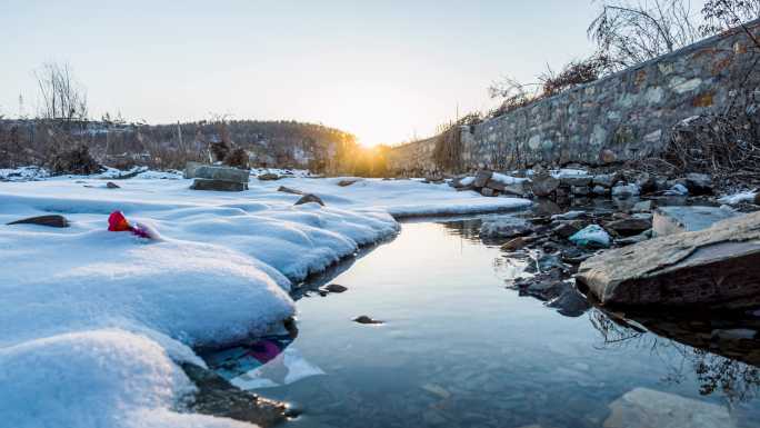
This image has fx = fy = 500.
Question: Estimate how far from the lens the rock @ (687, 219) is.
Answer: Around 2.98 meters.

